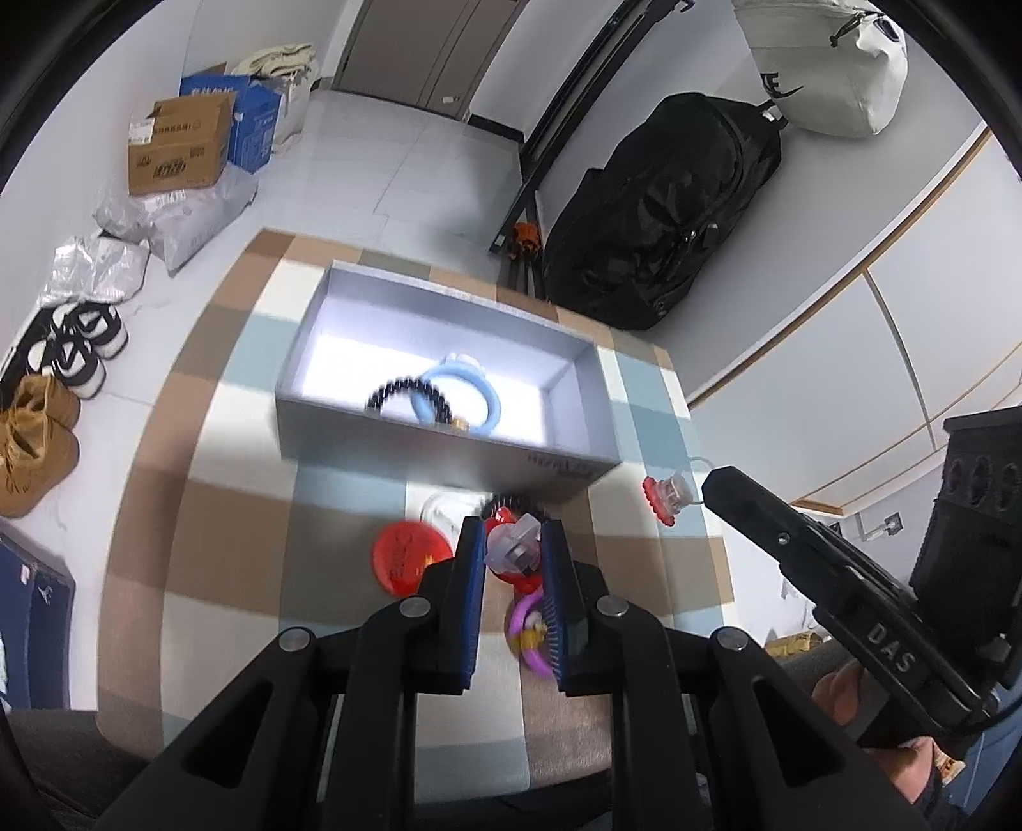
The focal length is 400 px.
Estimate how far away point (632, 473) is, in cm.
30.4
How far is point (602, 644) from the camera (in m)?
0.071
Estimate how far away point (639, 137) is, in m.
0.442
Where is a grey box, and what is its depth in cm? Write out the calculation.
Position in the image: (370, 327)
Edges: (436, 484), (473, 296)
Size in the image = sqrt((473 - 436)^2 + (484 - 296)^2) = 192 px
Physical size ≈ 11.5 cm
Depth = focal length * physical size / size in the image = 400 * 11.5 / 192 = 24.0 cm
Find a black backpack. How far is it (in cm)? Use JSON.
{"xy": [640, 226], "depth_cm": 44.8}
